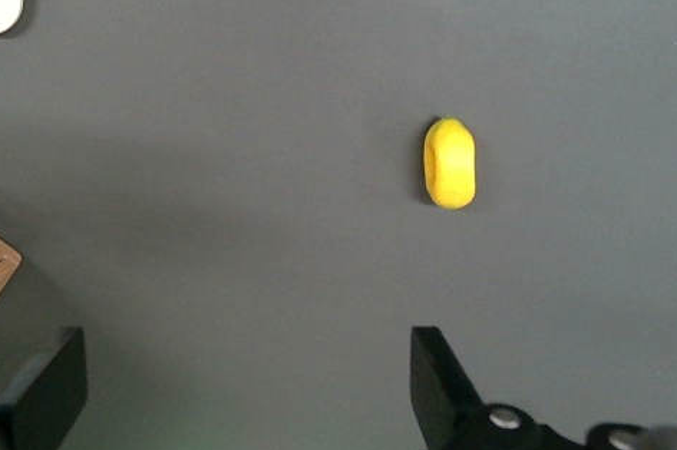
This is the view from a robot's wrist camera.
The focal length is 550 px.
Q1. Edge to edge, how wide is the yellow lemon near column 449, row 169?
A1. roughly 4.4 cm

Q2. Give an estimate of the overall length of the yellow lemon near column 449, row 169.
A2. I'd say 8.1 cm.

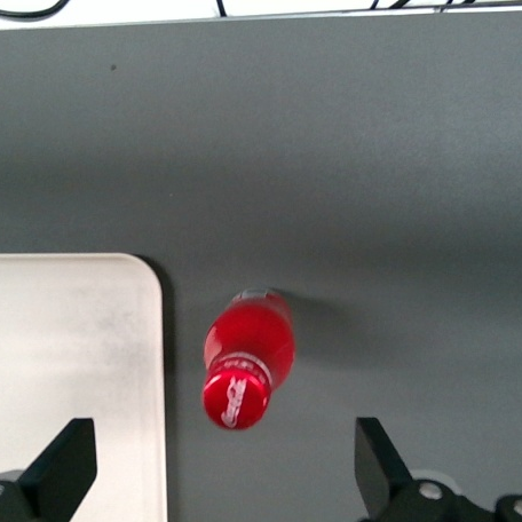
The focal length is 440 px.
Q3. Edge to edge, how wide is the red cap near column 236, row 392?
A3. roughly 2.7 cm

